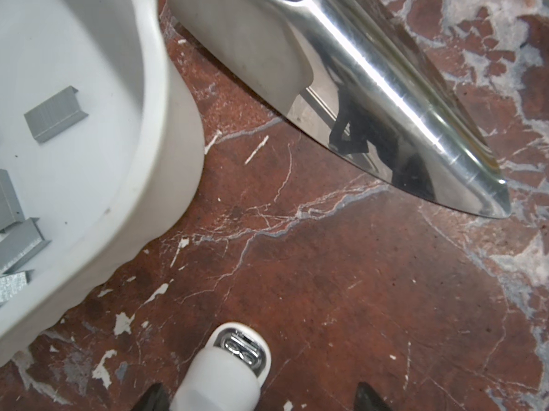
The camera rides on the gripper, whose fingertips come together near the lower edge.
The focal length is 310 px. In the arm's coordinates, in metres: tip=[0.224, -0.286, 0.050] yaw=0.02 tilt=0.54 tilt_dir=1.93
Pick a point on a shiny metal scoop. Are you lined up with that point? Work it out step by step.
Shiny metal scoop: at (273, 5)
Where the gripper would land: (276, 352)
Gap right in the picture ≈ 0.003 m
Gap up in the picture ≈ 0.128 m
Picture right, in the arm's axes = (cos(yaw), sin(yaw)) = (cos(0.02), sin(0.02)) = (1.000, 0.020)
Picture up, in the arm's axes = (-sin(yaw), cos(yaw)) = (-0.020, 1.000)
Move = gap right * picture right + gap up * picture up = 0.003 * (1.000, 0.020) + 0.128 * (-0.020, 1.000) = (0.000, 0.128) m
Target = tip + move = (0.224, -0.286) + (0.000, 0.128) = (0.224, -0.158) m
Distance to move = sqrt(0.000^2 + 0.128^2) = 0.128 m
Lined up (within 0.02 m)? 0.128 >= 0.02, so no
